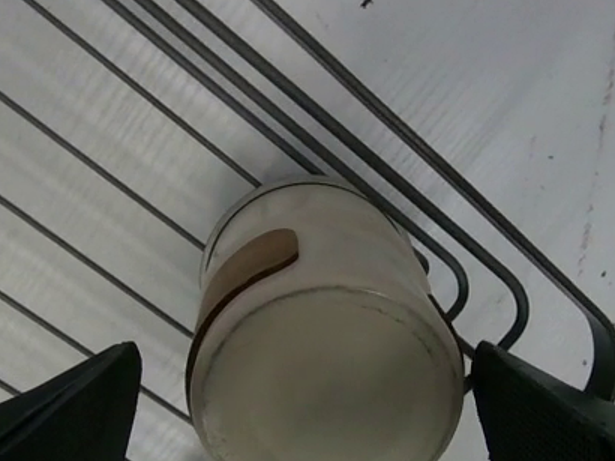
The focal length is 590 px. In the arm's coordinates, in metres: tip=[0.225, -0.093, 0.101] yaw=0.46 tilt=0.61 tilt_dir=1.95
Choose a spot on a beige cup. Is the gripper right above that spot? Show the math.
Beige cup: at (323, 373)
Going straight down, the gripper lands at: (301, 340)
Offset right in the image ≈ 0.004 m
Offset up in the image ≈ -0.002 m
Image right, in the arm's axes = (cos(yaw), sin(yaw)) = (cos(0.46), sin(0.46)) = (0.896, 0.444)
Image up, in the arm's axes = (-sin(yaw), cos(yaw)) = (-0.444, 0.896)
Move = offset right × image right + offset up × image up = 0.004 × (0.896, 0.444) + (-0.002) × (-0.444, 0.896) = (0.004, 0.000) m
New position = tip + move = (0.225, -0.093) + (0.004, 0.000) = (0.229, -0.093) m
Distance to move = √(0.004² + 0.000²) = 0.004 m
Lined up (within 0.02 m)? 0.004 < 0.02, so yes
